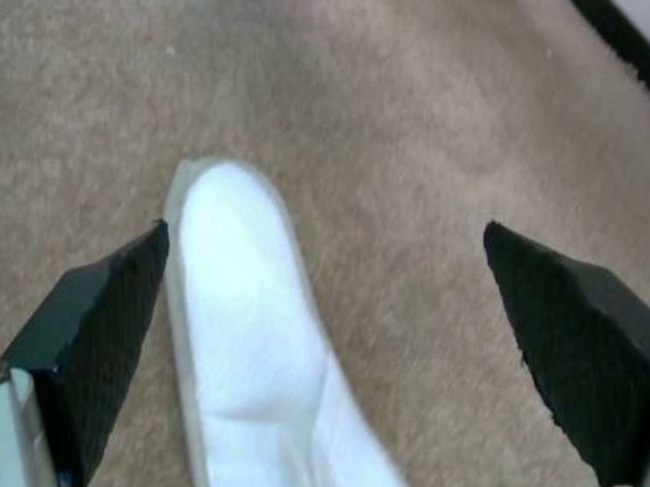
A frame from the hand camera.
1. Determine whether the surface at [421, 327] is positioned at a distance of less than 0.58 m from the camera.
yes
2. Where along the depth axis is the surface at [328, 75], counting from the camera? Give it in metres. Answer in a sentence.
The camera is separated from the surface at [328, 75] by 0.408 m.
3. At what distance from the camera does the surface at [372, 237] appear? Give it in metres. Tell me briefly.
The surface at [372, 237] is at a depth of 0.329 m.
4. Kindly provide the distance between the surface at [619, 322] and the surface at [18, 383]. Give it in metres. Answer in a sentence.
The 3D distance between the surface at [619, 322] and the surface at [18, 383] comes to 0.110 m.
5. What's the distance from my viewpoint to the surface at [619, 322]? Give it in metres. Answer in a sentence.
Relative to the camera, the surface at [619, 322] sits at a depth of 0.086 m.
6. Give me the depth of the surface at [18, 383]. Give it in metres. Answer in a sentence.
Seen from the camera, the surface at [18, 383] lies at a depth of 0.064 m.
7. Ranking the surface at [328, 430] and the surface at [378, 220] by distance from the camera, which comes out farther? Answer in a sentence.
Of the surface at [328, 430] and the surface at [378, 220], the more remote from the camera is the surface at [378, 220].
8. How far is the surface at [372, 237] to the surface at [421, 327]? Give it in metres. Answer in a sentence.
The direct distance between the surface at [372, 237] and the surface at [421, 327] works out to 0.063 m.
